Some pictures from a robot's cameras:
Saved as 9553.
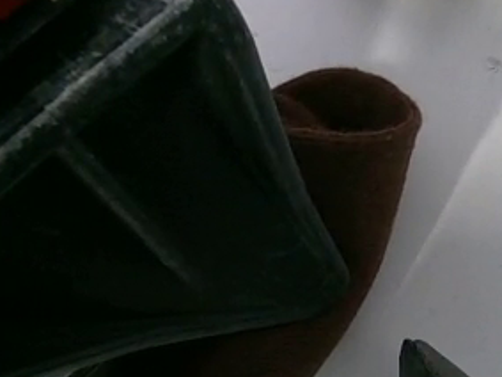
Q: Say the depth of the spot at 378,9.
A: Around 162mm.
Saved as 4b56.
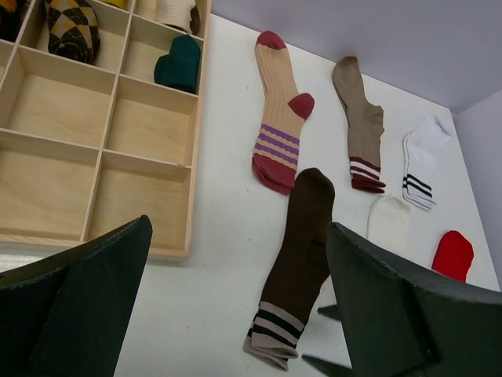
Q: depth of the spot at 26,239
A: About 297mm.
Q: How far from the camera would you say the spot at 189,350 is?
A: Close to 365mm.
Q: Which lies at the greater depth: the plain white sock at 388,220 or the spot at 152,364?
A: That would be the plain white sock at 388,220.
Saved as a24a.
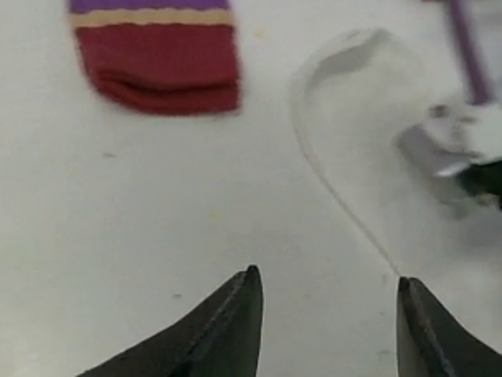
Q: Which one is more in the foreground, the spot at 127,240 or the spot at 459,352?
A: The spot at 459,352 is the nearer one.
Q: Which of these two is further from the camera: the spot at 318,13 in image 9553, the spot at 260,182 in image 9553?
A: The spot at 318,13 in image 9553 is deeper.
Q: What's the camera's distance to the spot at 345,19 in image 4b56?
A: 576mm, roughly.
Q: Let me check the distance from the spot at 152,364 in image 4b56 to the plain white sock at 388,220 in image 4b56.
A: Just about 463mm.
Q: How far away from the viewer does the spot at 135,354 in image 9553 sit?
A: I'd estimate 134mm.
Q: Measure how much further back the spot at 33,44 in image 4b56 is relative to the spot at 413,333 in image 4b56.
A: Roughly 324mm farther from the camera.
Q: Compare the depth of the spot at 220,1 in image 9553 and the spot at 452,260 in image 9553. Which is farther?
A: The spot at 452,260 in image 9553, I'd say.
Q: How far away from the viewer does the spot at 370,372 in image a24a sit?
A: The camera is 307mm from the spot at 370,372 in image a24a.
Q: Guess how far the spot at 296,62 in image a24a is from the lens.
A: Looks like 362mm.
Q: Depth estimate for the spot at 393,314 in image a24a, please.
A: Approximately 320mm.
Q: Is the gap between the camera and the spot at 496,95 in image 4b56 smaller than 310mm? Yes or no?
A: no
